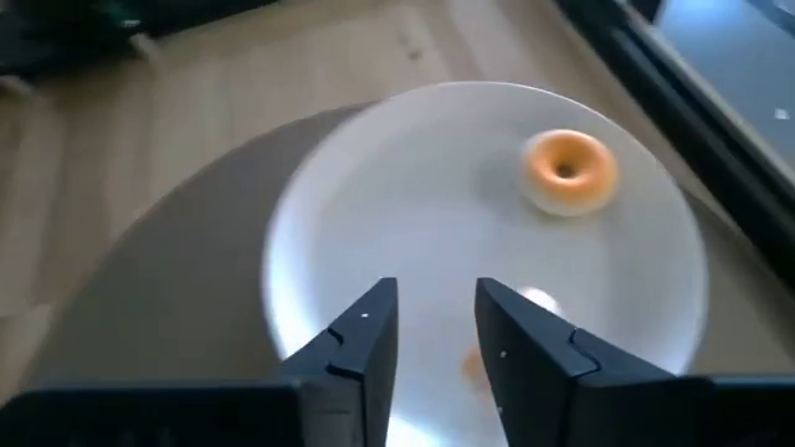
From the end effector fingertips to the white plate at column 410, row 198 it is 12.1 centimetres.
